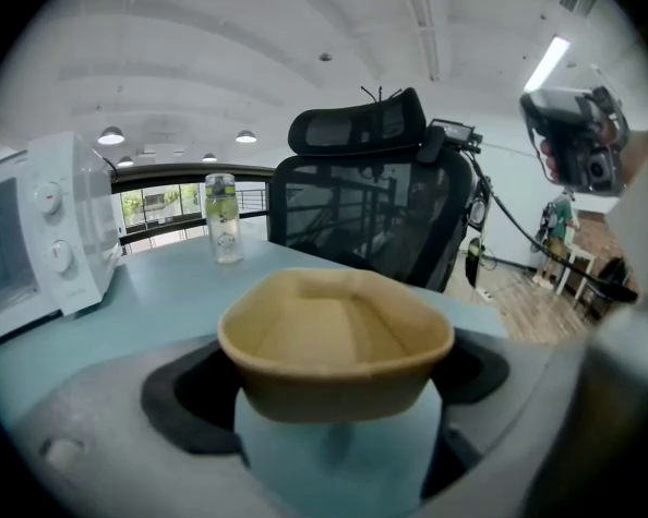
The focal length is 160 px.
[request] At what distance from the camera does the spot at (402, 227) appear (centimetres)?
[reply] ~32.1 centimetres
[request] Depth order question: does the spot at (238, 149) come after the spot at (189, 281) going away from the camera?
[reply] Yes
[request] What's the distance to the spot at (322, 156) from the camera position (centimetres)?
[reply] ~40.6 centimetres
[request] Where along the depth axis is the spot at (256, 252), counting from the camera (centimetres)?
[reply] ~40.2 centimetres
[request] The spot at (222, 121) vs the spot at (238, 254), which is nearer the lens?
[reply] The spot at (238, 254)
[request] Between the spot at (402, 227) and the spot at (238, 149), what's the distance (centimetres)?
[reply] ~740.4 centimetres
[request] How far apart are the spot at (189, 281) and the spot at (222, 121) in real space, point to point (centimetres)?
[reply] ~636.7 centimetres
